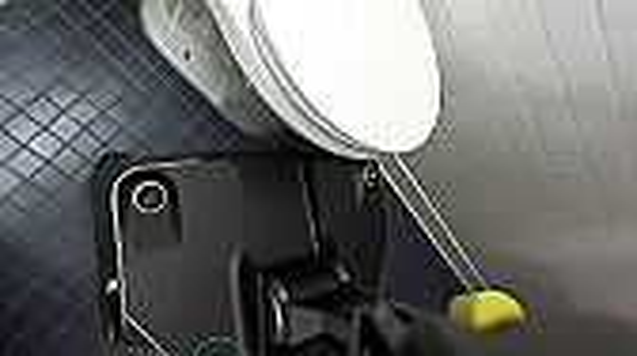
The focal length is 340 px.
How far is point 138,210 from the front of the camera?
1.895 ft

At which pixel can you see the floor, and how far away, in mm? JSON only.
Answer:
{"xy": [51, 123], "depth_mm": 736}

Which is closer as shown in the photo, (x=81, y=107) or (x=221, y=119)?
(x=81, y=107)

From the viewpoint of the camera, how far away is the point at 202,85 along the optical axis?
0.889 m

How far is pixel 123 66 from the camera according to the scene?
32.15 inches

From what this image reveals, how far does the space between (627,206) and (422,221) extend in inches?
29.30

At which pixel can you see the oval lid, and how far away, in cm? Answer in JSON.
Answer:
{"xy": [350, 62], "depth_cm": 59.1}

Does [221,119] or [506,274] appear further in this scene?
[506,274]

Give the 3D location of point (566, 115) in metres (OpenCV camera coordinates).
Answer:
(0.559, -0.159, 0.744)

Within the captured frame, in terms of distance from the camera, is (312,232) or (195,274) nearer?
(195,274)

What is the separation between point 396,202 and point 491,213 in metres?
0.359

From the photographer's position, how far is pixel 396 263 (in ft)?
4.653

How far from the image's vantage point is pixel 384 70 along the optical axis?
0.641 m

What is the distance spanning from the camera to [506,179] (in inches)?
40.22

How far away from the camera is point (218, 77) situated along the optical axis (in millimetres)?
904

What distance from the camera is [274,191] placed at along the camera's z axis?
0.785 m

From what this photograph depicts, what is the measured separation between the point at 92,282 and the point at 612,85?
3.840ft

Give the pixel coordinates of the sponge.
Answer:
[479, 308]

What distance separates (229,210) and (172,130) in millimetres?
346

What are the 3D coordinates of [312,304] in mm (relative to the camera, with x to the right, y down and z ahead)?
(-2, 207, 596)
